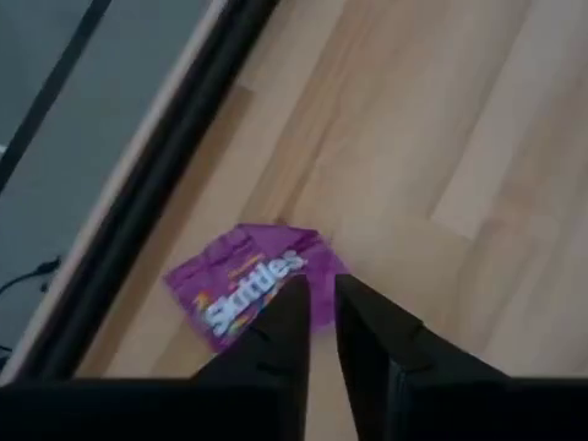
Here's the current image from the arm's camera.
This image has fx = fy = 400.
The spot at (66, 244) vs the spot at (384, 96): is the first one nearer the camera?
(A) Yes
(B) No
B
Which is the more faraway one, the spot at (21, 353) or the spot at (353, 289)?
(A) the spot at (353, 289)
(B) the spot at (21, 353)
B
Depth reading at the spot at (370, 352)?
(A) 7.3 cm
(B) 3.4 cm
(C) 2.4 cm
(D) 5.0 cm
A
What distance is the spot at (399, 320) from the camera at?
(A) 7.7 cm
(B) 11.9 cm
A
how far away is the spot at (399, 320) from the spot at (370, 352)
0.9 cm
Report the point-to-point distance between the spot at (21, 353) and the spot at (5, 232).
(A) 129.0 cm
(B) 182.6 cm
A
